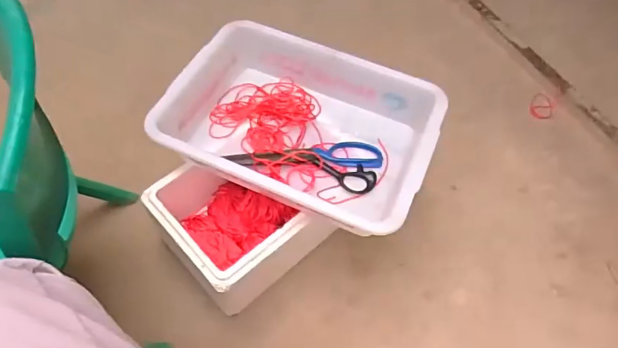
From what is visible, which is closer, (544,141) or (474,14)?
(544,141)

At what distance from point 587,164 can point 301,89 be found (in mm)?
628

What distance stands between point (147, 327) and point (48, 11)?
40.23 inches

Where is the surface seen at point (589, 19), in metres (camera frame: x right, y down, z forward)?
(0.786, -0.433, 1.288)

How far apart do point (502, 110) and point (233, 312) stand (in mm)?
758

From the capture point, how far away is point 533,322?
2.665ft

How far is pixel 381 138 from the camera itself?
2.653ft

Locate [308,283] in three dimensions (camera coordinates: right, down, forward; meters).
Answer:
(-0.002, 0.195, 0.822)

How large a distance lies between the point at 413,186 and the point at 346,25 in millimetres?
651

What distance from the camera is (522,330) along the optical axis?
0.803m

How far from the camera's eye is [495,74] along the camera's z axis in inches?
44.25

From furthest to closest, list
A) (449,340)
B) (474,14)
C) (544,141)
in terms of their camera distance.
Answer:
(474,14)
(544,141)
(449,340)

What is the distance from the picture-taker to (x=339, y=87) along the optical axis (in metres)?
0.849

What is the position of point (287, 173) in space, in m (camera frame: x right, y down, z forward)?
(-0.035, -0.001, 0.760)

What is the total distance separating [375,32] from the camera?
1.172m

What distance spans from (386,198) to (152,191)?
1.226 feet

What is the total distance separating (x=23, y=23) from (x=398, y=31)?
36.72 inches

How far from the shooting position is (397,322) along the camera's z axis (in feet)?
2.607

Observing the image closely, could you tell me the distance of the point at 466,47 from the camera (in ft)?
3.813

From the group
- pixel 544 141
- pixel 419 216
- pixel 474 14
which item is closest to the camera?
pixel 419 216

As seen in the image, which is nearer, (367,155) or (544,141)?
(367,155)

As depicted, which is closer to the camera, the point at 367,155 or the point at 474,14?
the point at 367,155

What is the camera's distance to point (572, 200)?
0.929 metres
